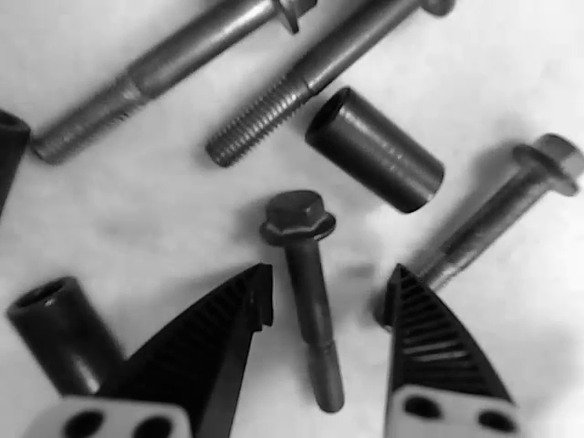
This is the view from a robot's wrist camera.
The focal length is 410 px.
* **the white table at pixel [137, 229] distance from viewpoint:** 116 mm
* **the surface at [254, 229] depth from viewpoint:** 121 mm
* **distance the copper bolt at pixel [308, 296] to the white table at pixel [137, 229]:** 52 mm
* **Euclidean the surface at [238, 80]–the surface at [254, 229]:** 42 mm
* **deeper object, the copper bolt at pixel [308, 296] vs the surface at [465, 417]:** the copper bolt at pixel [308, 296]
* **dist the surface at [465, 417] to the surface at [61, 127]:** 108 mm
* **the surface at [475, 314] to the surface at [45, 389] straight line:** 137 mm
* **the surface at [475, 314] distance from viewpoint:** 137 mm
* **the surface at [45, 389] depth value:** 124 mm
